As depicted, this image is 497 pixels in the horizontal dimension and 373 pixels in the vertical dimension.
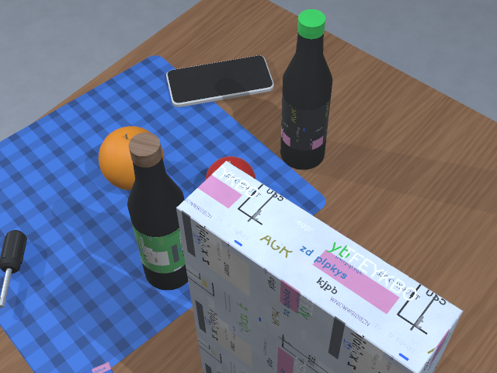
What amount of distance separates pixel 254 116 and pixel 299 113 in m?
0.15

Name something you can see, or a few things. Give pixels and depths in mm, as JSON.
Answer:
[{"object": "bottle", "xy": [156, 214], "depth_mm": 738}]

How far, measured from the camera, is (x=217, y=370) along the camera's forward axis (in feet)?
2.45

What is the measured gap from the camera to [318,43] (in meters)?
0.81

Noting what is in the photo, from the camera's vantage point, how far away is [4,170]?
0.97m

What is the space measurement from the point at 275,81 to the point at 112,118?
0.793 feet

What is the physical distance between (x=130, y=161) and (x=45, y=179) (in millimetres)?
144

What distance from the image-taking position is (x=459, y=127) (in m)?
1.00

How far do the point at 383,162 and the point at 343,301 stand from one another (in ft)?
1.65

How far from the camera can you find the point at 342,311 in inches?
19.19

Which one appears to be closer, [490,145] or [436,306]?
[436,306]

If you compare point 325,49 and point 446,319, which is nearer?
point 446,319

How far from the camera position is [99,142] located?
3.266ft

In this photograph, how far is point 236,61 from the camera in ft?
3.53

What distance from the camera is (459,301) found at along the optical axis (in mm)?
840

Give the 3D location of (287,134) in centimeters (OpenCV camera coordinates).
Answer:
(5.0, -6.6, 92.0)

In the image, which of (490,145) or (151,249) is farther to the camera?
(490,145)

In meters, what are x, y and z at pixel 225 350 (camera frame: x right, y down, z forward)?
(-0.022, 0.156, 0.688)
